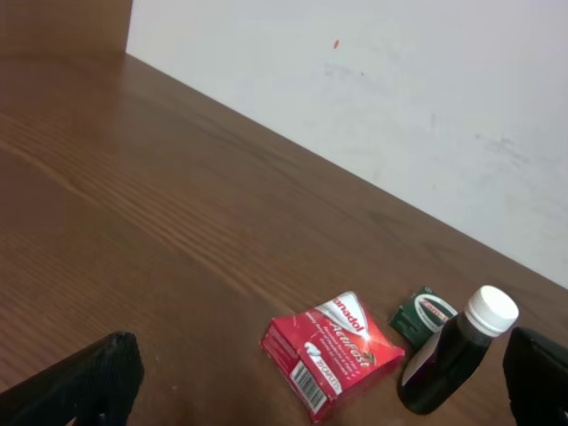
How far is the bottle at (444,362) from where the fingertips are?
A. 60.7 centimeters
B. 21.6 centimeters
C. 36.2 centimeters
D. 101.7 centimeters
B.
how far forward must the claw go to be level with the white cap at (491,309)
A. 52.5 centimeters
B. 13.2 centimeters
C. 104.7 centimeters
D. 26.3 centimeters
B.
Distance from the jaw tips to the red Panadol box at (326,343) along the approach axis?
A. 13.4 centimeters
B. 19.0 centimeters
A.
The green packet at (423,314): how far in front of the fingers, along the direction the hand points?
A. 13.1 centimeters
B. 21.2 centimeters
B.
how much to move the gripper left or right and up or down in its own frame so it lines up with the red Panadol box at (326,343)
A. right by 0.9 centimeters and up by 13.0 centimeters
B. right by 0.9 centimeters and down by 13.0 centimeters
B.
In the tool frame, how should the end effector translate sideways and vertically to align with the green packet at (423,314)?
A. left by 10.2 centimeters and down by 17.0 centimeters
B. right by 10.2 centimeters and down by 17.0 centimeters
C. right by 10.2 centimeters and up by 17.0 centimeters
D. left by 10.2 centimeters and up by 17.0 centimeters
B.
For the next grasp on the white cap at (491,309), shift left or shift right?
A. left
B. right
B.
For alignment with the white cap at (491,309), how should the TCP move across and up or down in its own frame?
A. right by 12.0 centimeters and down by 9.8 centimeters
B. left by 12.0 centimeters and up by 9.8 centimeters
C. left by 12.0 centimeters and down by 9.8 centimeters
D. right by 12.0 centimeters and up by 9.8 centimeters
A.
